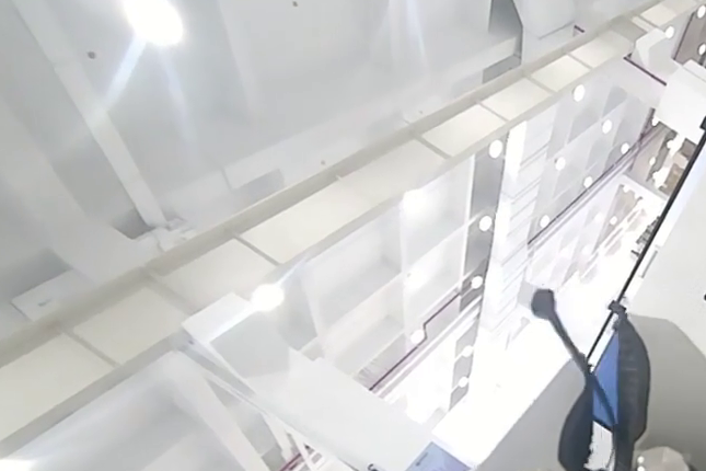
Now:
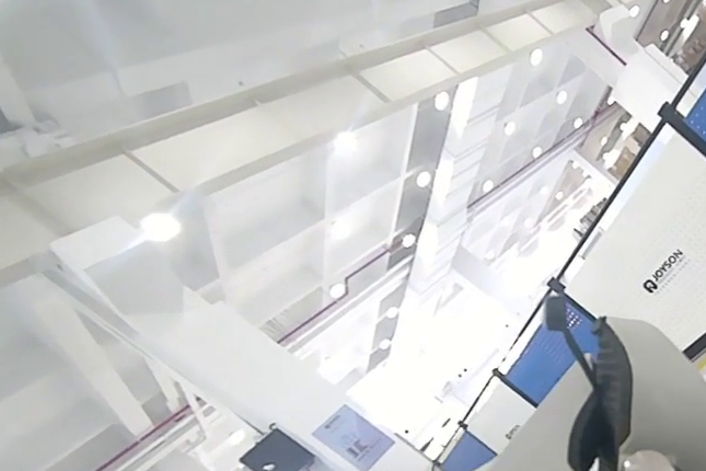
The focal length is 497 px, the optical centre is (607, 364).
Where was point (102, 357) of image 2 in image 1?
[228, 417]
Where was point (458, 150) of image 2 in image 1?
[514, 192]
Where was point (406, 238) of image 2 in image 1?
[474, 280]
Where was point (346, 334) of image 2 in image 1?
[428, 376]
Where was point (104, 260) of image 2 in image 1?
[224, 331]
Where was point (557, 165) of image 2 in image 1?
[609, 192]
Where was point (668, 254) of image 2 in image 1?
out of view
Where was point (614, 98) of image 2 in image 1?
[658, 118]
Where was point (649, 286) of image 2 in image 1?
out of view
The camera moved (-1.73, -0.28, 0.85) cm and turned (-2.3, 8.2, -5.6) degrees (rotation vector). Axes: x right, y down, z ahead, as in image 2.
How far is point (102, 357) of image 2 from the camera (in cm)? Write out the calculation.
Match in image 1: (228, 417)
Lens distortion: too large to triangulate
Depth by eye ≈ 604.1 cm
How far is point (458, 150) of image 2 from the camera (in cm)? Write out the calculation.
Match in image 1: (514, 192)
Lens distortion: small
Without the rotation = (514, 192) rotated by (2.3, -8.2, 5.6) degrees = (455, 150)
Disparity in x = 455 − 458 = -3 px, too small to triangulate
Depth by eye ≈ 790.8 cm
